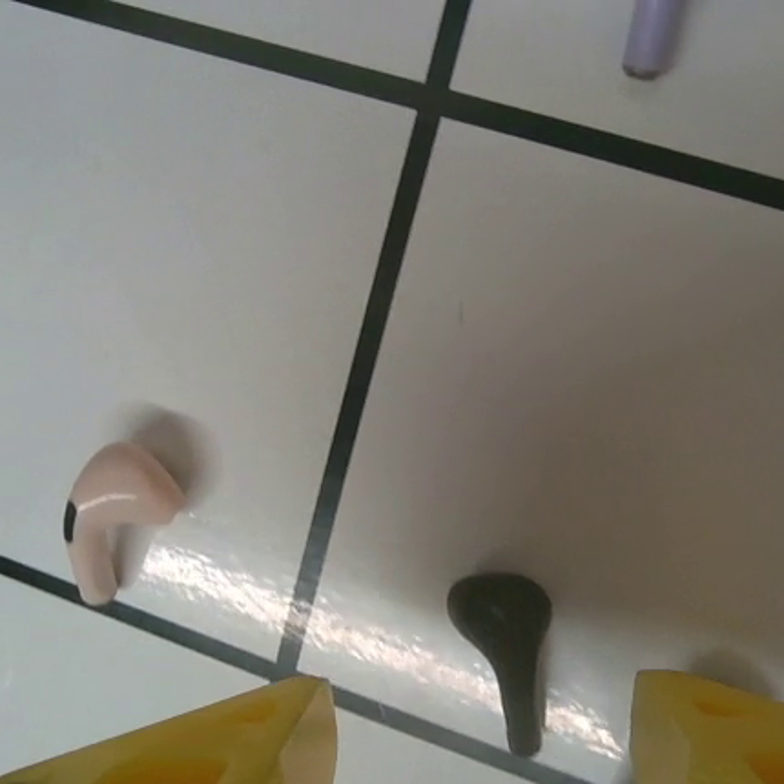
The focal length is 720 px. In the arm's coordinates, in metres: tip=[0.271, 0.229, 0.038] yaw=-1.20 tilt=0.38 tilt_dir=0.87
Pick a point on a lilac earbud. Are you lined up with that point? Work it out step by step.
Lilac earbud: pixel (653, 33)
Spot straight below the gripper: (503, 653)
Error right in the picture ≈ 0.022 m
Error up in the picture ≈ 0.089 m
Picture right, in the arm's axes = (cos(yaw), sin(yaw)) = (cos(-1.20), sin(-1.20)) = (0.362, -0.932)
Picture up, in the arm's axes = (-sin(yaw), cos(yaw)) = (0.932, 0.362)
Move = error right × picture right + error up × picture up = 0.022 × (0.362, -0.932) + 0.089 × (0.932, 0.362) = (0.091, 0.012) m
New position = tip + move = (0.271, 0.229) + (0.091, 0.012) = (0.362, 0.241) m
Length of the move = √(0.091² + 0.012²) = 0.092 m
Lined up (within 0.02 m)? 0.092 ≥ 0.02, so no
